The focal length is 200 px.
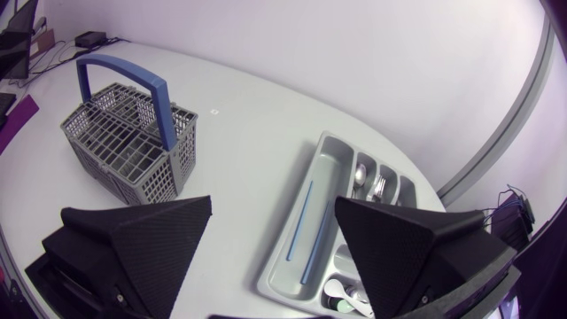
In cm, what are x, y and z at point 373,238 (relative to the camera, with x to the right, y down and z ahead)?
(3.7, 3.4, 6.4)

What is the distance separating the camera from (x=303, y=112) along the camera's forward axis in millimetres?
592

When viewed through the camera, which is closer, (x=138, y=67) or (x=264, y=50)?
(x=138, y=67)

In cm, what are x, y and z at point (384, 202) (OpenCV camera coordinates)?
(25.0, 12.2, 40.5)

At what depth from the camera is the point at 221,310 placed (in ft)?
0.67

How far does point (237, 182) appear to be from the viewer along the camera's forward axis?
36.5cm

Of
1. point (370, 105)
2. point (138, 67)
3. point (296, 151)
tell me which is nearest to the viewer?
point (138, 67)

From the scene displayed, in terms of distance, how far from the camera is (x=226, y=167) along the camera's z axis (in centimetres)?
37.9

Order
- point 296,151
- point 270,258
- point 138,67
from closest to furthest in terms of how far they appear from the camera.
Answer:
point 138,67
point 270,258
point 296,151

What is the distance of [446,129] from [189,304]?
93.1 centimetres

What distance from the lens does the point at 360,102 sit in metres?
0.65

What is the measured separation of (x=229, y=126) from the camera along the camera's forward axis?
1.518ft

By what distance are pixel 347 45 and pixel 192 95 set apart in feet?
1.60

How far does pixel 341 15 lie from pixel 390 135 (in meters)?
0.47

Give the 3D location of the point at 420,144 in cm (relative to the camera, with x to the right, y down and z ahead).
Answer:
(59.0, -1.8, 66.6)

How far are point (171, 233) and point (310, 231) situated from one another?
308 millimetres

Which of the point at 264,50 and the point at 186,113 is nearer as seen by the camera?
the point at 186,113

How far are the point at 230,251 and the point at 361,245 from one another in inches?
10.01

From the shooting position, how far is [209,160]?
0.38 metres

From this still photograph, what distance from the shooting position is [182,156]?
272mm

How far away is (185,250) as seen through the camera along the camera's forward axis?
0.230 feet

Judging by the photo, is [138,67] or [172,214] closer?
[172,214]

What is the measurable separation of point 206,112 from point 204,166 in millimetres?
169
